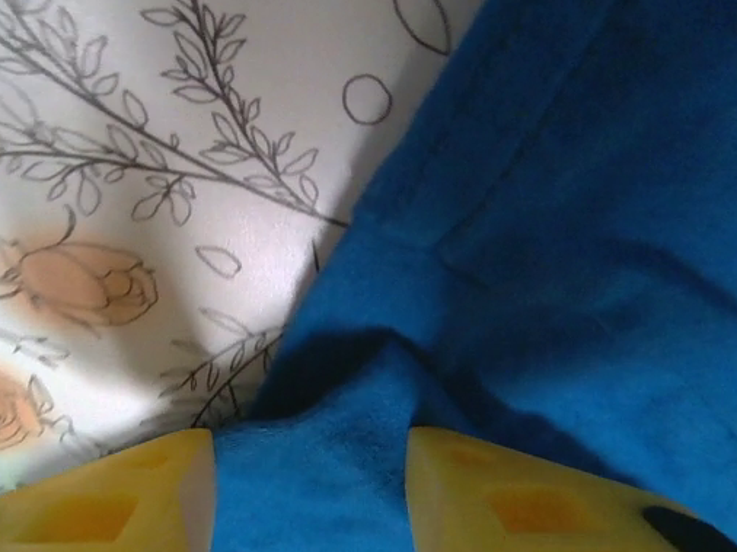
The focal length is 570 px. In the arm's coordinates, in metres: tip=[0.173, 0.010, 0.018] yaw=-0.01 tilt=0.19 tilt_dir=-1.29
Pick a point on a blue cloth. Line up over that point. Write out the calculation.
Blue cloth: at (539, 287)
Going straight down, the gripper lands at: (310, 436)
Gap right in the image ≈ 0.033 m
Gap up in the image ≈ 0.030 m
Image right, in the arm's axes = (cos(yaw), sin(yaw)) = (cos(-0.01), sin(-0.01)) = (1.000, -0.010)
Image up, in the arm's axes = (-sin(yaw), cos(yaw)) = (0.010, 1.000)
Move = gap right × image right + gap up × image up = 0.033 × (1.000, -0.010) + 0.030 × (0.010, 1.000) = (0.033, 0.030) m
Target = tip + move = (0.173, 0.010) + (0.033, 0.030) = (0.206, 0.040) m
Length of the move = √(0.033² + 0.030²) = 0.045 m
Lined up before the move (within 0.02 m)? 0.045 ≥ 0.02, so no
